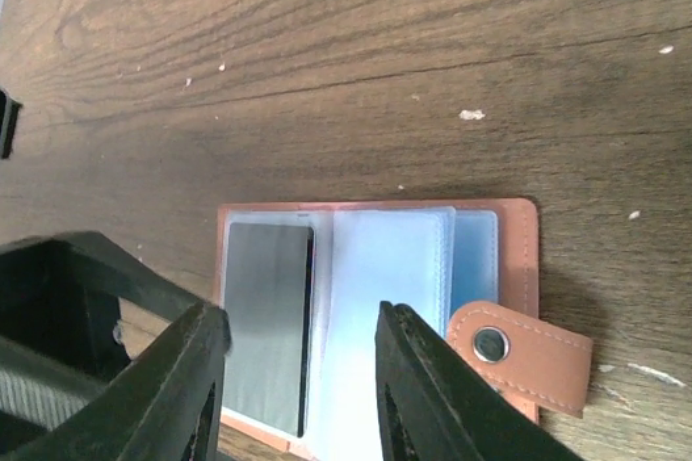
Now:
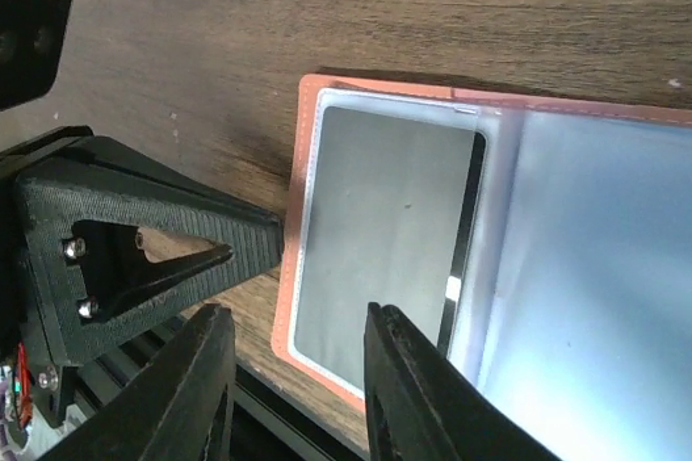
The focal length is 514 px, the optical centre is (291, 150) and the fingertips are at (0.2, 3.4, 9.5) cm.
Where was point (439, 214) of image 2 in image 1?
[294, 285]
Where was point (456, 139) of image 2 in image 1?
[298, 233]
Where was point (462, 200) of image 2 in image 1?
[305, 272]
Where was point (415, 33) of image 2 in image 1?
[282, 172]
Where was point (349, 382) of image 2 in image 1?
[265, 423]
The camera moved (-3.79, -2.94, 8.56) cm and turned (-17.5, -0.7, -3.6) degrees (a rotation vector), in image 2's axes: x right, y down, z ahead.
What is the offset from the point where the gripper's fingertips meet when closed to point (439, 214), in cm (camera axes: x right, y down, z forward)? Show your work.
Same point in image 1: (294, 285)
Lens distortion: small
Corrected for the turn = (294, 285) rotated by (17.5, 0.7, 3.6) degrees = (297, 125)
Parallax in x = 297 - 439 = -142 px
Pixels from centre = 297 - 291 = 6 px
Depth = (focal length * move right - pixels from centre * move ahead) / parallax = (514 * (-3.79) - 6 * 8.56) / (-142) = (-1948.06 - 51.36) / (-142) = -1999.42 / (-142) = 14.1 cm
Right of the camera = (x - centre x) * depth / focal length = (439 - 291) * 14.1 / 514 = 4.1 cm
Down from the camera = (y - centre y) * depth / focal length = (214 - 150) * 14.1 / 514 = 1.8 cm
From the fingertips = (right, down, depth) - fingertips = (4.1, 1.8, 14.1) - (0.2, 3.4, 9.5) = (3.9, -1.6, 4.6) cm
Between the fingers? no
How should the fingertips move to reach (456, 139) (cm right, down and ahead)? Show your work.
Same point in image 1: (298, 233)
Lens distortion: small
Corrected for the turn = (298, 233) rotated by (17.5, 0.7, 3.6) degrees = (304, 75)
Parallax in x = 304 - 456 = -152 px
Pixels from centre = 304 - 291 = 13 px
Depth = (focal length * move right - pixels from centre * move ahead) / parallax = (514 * (-3.79) - 13 * 8.56) / (-152) = (-1948.06 - 111.28) / (-152) = -2059.34 / (-152) = 13.5 cm
Right of the camera = (x - centre x) * depth / focal length = (456 - 291) * 13.5 / 514 = 4.3 cm
Down from the camera = (y - centre y) * depth / focal length = (139 - 150) * 13.5 / 514 = -0.3 cm
From the fingertips = (right, down, depth) - fingertips = (4.3, -0.3, 13.5) - (0.2, 3.4, 9.5) = (4.1, -3.7, 4.0) cm
Between the fingers? no
